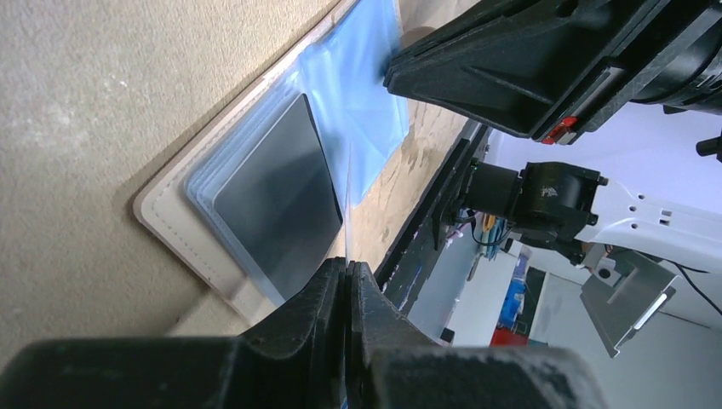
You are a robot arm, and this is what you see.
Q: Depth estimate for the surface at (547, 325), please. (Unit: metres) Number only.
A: 3.242
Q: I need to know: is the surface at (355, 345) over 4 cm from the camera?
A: Yes.
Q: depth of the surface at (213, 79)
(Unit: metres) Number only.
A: 0.108
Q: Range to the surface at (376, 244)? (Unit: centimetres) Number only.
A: 28.4
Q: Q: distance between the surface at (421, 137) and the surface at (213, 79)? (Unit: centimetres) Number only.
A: 21.3
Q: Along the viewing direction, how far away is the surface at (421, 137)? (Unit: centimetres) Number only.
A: 30.0
